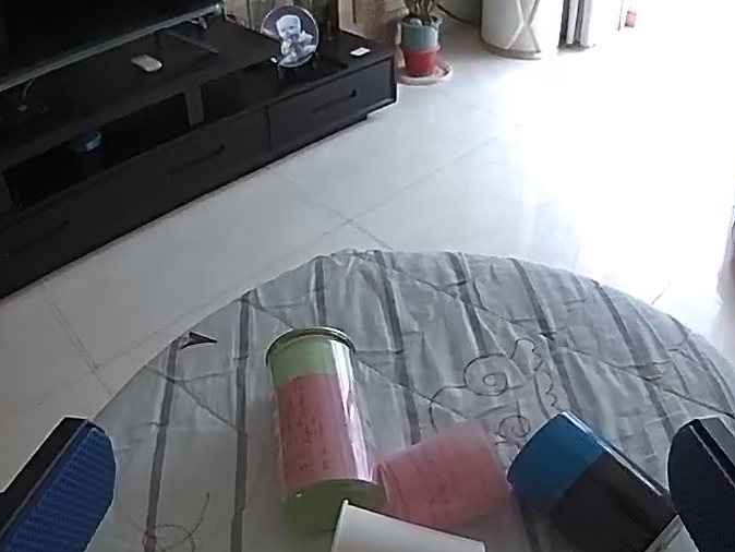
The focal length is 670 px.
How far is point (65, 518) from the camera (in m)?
0.090
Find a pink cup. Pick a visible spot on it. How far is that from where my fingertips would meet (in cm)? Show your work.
Where the fingertips would meet: pixel (384, 404), depth ≈ 13.1 cm
Pink cup: pixel (446, 478), depth ≈ 38.7 cm
Forward = object depth - fingertip depth = 38.7 - 13.1 = 25.6 cm
Right of the fingertips ≈ 3.7 cm
Down from the fingertips ≈ 11.7 cm
Total distance = √(forward² + right² + down²) = √(25.6² + 3.7² + 11.7²) = 28.4 cm
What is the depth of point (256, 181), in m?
1.974
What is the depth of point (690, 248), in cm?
173.2
